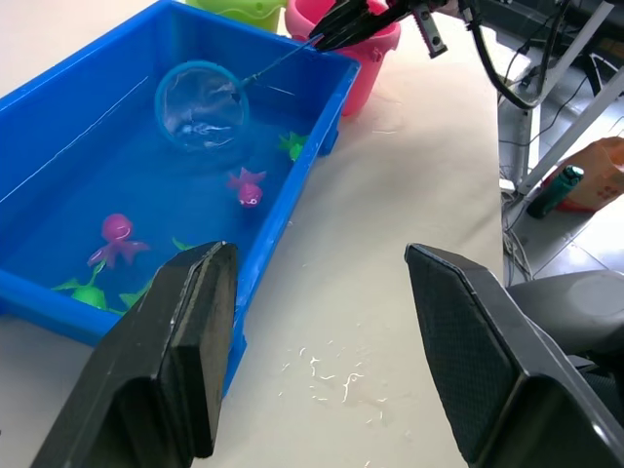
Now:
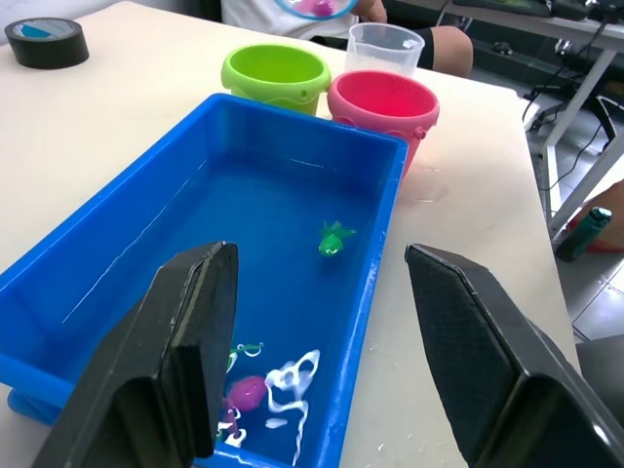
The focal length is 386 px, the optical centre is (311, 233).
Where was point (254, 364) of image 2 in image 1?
hidden
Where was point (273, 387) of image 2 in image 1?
hidden
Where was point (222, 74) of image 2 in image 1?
out of view
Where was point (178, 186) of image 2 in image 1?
[120, 96]
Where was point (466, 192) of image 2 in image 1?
[425, 127]
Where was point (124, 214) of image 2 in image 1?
[53, 116]
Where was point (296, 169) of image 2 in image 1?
[249, 88]
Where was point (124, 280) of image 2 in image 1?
[55, 184]
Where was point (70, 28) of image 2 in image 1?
out of view
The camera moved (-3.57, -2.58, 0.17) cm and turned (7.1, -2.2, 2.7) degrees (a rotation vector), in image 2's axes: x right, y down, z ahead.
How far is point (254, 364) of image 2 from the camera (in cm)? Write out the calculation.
Match in image 1: hidden, so can't triangulate
Depth by eye: about 24.2 cm
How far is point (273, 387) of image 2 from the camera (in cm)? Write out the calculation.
Match in image 1: hidden, so can't triangulate
Depth by eye: about 23.3 cm
